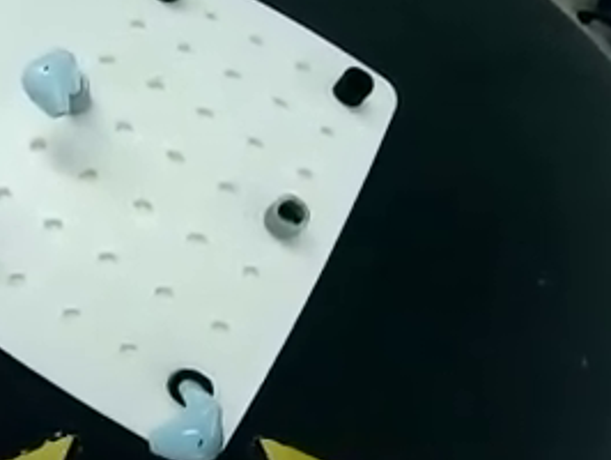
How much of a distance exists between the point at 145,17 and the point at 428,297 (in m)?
0.150

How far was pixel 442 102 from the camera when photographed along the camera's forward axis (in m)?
0.214

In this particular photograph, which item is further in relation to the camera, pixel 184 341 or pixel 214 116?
pixel 214 116

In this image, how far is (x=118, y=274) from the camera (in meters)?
0.136

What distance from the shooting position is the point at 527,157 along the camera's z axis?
22.9 cm

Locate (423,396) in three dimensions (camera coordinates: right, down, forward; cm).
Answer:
(4.7, 6.1, 17.3)

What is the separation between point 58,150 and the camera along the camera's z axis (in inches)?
5.44

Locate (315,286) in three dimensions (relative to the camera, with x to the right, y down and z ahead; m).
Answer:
(0.004, 0.019, 0.167)

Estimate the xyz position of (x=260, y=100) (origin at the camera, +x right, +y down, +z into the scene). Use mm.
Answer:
(-15, -46, 169)

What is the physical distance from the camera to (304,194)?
165 millimetres

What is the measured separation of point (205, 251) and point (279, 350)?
4.1 centimetres

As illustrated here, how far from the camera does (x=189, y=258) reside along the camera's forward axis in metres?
0.145

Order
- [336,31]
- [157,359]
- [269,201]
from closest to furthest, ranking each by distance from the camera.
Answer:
[157,359] → [269,201] → [336,31]

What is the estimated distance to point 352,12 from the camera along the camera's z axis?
0.691 ft

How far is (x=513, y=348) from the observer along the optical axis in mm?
195

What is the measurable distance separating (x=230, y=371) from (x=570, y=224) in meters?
0.193

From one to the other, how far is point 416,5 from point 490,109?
0.207 ft

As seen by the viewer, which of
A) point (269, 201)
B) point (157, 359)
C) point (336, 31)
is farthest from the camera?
point (336, 31)

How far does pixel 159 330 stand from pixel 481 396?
132 mm

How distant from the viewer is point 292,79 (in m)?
0.176

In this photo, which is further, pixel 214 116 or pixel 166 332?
pixel 214 116

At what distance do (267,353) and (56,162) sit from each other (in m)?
0.090

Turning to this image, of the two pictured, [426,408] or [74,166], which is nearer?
[74,166]
